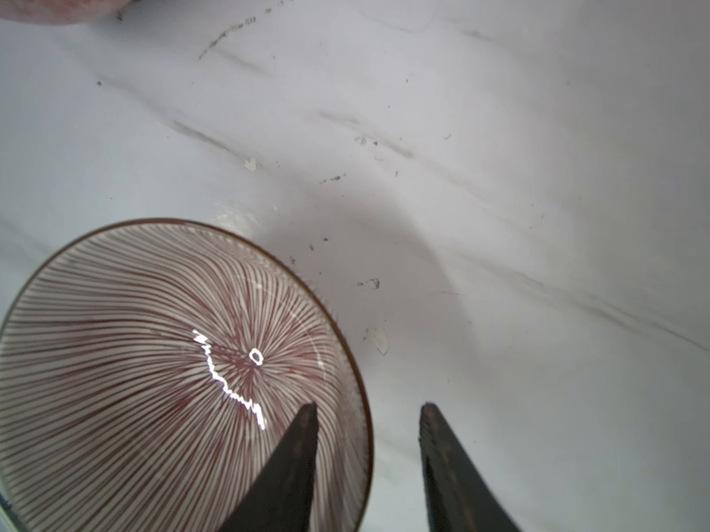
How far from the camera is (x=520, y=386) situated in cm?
13.3

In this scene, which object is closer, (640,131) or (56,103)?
(640,131)

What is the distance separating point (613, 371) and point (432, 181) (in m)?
0.11

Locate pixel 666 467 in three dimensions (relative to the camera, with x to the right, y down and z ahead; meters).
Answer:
(0.136, 0.083, 0.129)

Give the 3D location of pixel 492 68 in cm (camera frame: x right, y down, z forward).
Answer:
(5.7, -7.6, 11.7)

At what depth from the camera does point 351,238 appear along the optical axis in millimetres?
133

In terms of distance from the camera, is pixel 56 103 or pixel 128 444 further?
pixel 56 103

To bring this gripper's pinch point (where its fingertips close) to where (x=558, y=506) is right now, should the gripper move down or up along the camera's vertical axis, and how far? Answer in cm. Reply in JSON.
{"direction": "down", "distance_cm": 5.7}

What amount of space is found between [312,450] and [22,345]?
96 mm

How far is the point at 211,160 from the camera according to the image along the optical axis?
136 mm

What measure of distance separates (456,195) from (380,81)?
5.6 centimetres

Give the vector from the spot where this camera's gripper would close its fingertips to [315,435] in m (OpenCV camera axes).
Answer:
(-0.014, 0.001, -0.005)

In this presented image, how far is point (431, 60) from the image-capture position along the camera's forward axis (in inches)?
4.69

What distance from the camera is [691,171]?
0.11 metres

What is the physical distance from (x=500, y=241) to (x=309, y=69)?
0.353ft

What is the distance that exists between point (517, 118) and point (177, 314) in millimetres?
158

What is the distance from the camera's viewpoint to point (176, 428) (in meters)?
0.13

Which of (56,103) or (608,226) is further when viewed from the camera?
(56,103)

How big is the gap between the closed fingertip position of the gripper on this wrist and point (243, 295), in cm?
6.6

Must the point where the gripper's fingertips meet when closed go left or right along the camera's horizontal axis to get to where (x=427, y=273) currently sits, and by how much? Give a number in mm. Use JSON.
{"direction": "right", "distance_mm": 30}

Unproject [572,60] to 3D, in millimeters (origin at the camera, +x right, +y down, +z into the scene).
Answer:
(88, -78, 113)

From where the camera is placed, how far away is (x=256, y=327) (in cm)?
13.0

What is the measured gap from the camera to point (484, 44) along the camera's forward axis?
0.12m

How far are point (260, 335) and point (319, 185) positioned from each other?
0.219ft

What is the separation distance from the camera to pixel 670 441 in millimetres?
128
